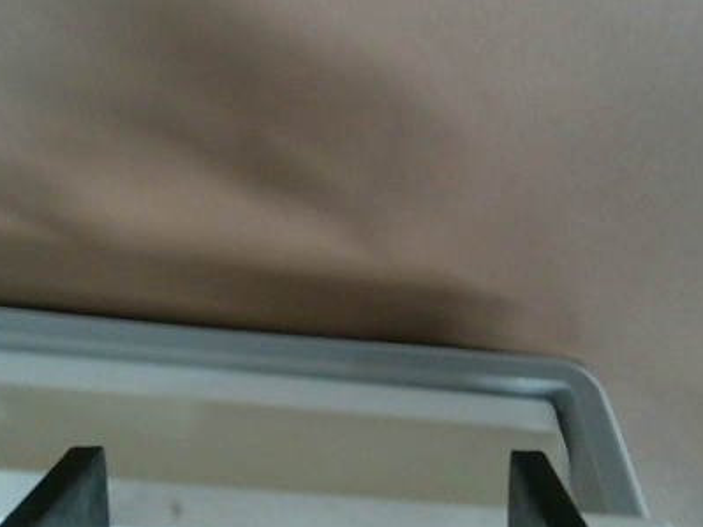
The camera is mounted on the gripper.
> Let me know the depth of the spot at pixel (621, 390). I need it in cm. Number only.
25.8
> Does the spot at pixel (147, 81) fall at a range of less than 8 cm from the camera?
no
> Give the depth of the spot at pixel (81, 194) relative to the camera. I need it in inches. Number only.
8.2
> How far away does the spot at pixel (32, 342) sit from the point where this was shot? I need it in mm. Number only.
230
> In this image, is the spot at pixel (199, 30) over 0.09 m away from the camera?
yes
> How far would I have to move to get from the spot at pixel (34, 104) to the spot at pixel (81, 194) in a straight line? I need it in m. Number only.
0.031
